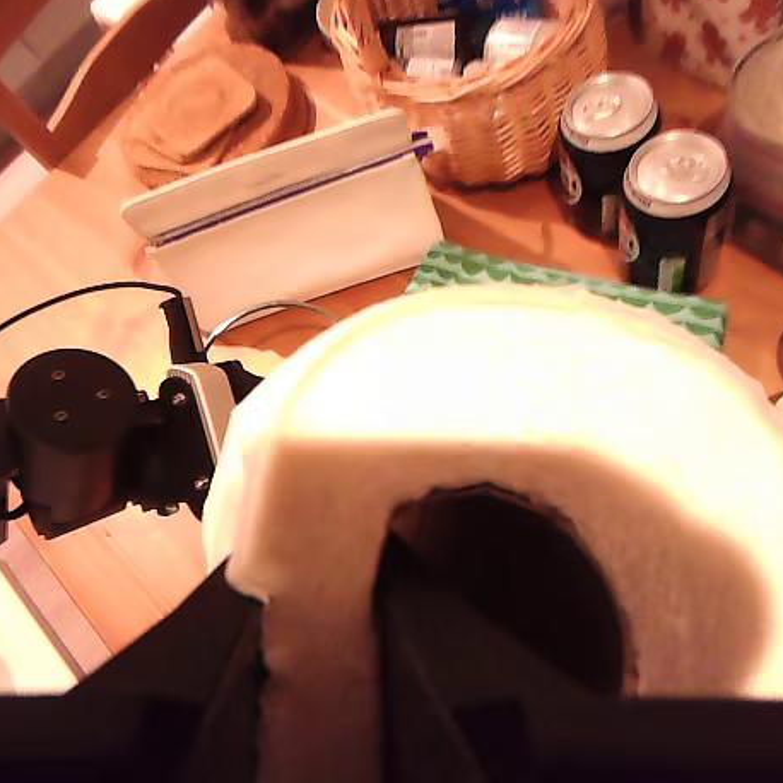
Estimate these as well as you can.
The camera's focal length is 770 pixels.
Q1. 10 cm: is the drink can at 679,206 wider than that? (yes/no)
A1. No.

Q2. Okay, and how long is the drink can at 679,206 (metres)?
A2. 0.107 m.

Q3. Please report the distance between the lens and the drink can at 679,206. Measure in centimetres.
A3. 46.8 cm.

